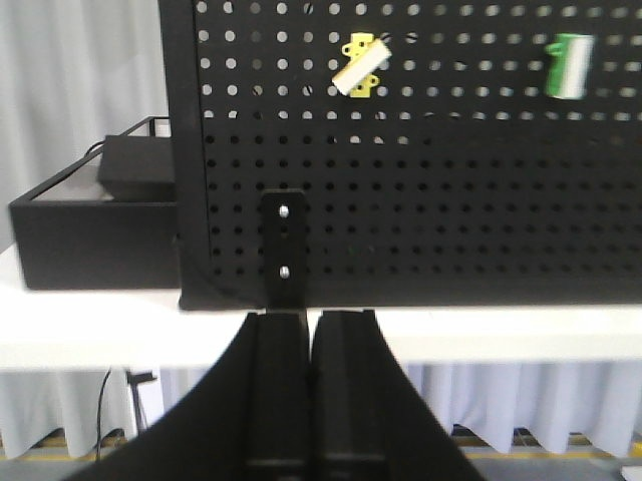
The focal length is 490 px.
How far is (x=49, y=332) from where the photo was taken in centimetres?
35.0

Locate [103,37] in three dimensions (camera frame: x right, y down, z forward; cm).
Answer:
(-40.4, -35.7, 98.0)

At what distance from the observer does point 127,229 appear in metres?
0.381

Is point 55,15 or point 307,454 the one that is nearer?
point 307,454

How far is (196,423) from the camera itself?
0.070 meters

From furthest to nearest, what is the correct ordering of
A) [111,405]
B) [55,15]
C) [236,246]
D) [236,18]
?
[111,405], [55,15], [236,246], [236,18]

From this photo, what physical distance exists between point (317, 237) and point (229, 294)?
0.077 m

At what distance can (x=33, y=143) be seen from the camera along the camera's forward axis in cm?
102.7

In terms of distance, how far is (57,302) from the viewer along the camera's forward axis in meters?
0.381

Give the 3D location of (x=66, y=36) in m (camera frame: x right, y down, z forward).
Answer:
(-0.470, -0.353, 0.966)

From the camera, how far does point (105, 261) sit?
15.29 inches

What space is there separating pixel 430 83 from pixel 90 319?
0.291m

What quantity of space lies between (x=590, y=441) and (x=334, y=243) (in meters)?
1.348

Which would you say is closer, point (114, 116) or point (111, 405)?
point (114, 116)

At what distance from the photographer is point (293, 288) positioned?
1.171 feet

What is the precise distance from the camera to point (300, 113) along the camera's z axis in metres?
0.322

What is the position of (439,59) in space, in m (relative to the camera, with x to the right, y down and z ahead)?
(0.084, -0.103, 0.321)

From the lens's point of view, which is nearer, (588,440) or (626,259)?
(626,259)

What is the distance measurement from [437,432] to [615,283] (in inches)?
14.68

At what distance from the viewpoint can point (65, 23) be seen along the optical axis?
957mm

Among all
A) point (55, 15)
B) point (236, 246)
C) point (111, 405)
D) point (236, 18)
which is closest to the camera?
point (236, 18)

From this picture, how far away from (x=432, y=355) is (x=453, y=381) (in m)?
0.969

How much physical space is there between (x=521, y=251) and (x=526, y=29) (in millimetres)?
153
